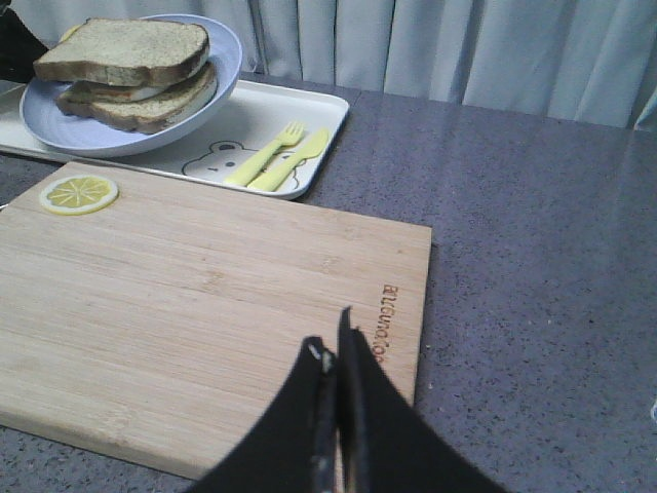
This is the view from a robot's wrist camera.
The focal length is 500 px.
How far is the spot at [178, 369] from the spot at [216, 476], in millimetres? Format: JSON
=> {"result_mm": 232}
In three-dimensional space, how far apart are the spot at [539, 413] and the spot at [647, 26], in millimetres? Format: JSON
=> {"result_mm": 534}
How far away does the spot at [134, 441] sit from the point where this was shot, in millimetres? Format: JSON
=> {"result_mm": 248}
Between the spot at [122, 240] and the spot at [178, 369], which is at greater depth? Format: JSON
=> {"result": "spot at [122, 240]"}
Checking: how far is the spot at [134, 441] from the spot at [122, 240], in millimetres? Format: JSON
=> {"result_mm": 167}
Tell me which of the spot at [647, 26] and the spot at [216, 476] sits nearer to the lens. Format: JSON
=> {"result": "spot at [216, 476]"}
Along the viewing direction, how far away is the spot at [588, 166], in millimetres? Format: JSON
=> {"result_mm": 578}
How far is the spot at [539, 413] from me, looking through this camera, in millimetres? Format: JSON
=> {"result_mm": 297}
